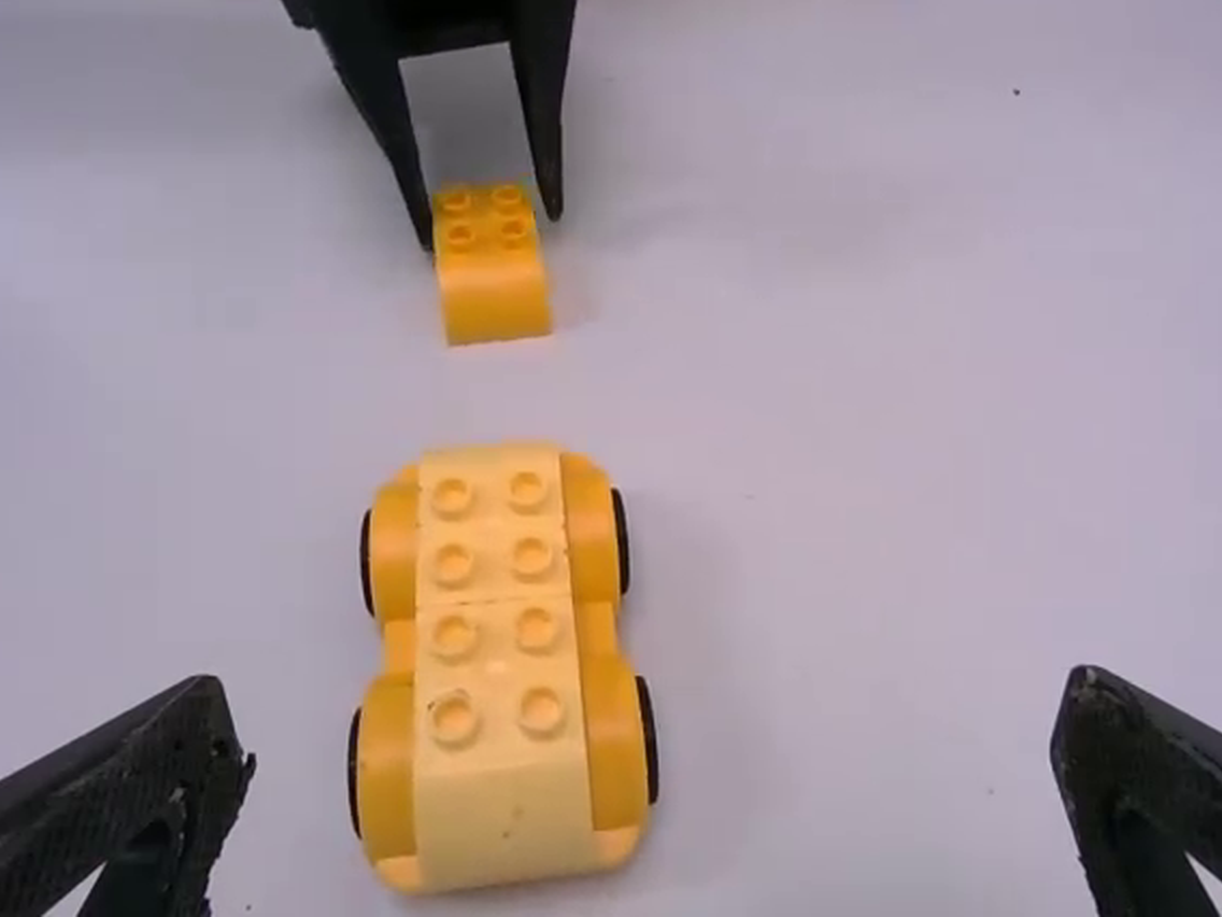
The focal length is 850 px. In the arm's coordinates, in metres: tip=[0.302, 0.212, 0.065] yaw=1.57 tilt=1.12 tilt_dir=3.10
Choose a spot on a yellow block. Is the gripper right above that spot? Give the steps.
Yellow block: at (491, 272)
Spot straight below the gripper: (613, 865)
Gap right in the image ≈ -0.040 m
Gap up in the image ≈ 0.155 m
Image right, in the arm's axes = (cos(yaw), sin(yaw)) = (cos(1.57), sin(1.57)) = (0.001, 1.000)
Image up, in the arm's axes = (-sin(yaw), cos(yaw)) = (-1.000, 0.001)
Move = gap right * image right + gap up * image up = -0.040 * (0.001, 1.000) + 0.155 * (-1.000, 0.001) = (-0.155, -0.040) m
New position = tip + move = (0.302, 0.212) + (-0.155, -0.040) = (0.147, 0.172) m
Distance to move = sqrt((-0.155)^2 + (-0.040)^2) = 0.160 m
Lined up (within 0.02 m)? 0.160 >= 0.02, so no
